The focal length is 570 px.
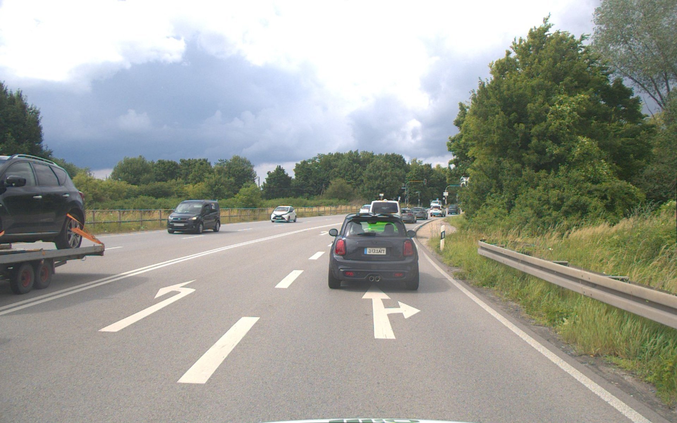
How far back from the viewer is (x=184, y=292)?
1020 cm

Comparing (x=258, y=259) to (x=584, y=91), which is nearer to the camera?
(x=258, y=259)

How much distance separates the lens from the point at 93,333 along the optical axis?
22.3ft

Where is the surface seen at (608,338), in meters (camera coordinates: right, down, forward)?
(2.91, 1.37, 6.27)

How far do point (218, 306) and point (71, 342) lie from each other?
2.69m

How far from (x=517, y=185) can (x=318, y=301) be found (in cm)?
1956

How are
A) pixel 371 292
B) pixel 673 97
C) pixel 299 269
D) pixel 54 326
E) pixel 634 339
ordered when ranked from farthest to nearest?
1. pixel 673 97
2. pixel 299 269
3. pixel 371 292
4. pixel 54 326
5. pixel 634 339

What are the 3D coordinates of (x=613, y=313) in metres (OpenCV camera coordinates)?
(3.22, 1.20, 6.79)

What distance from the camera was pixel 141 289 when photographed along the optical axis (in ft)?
34.0

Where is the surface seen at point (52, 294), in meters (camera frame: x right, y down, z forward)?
(-5.04, 1.42, 9.84)

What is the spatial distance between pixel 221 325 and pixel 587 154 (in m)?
23.0

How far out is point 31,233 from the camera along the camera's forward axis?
959 cm

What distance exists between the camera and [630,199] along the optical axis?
85.1 ft

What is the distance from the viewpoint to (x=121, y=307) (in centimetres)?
866

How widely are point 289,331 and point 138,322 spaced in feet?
6.72

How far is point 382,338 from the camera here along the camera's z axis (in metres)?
6.79

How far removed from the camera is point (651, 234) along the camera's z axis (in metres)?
14.9

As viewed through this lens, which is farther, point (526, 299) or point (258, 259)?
point (258, 259)

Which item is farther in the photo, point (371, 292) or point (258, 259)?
point (258, 259)

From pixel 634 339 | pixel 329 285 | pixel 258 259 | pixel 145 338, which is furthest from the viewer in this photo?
pixel 258 259

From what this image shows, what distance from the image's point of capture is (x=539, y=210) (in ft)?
81.0

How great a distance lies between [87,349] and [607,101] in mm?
32259

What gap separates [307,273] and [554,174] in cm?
1568
